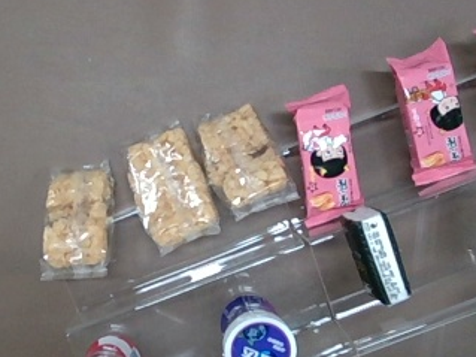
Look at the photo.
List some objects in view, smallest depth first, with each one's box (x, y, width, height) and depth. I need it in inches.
1. black small box: [343, 206, 67, 99]; 18.0 in
2. pink snack packet: [286, 85, 78, 144]; 20.8 in

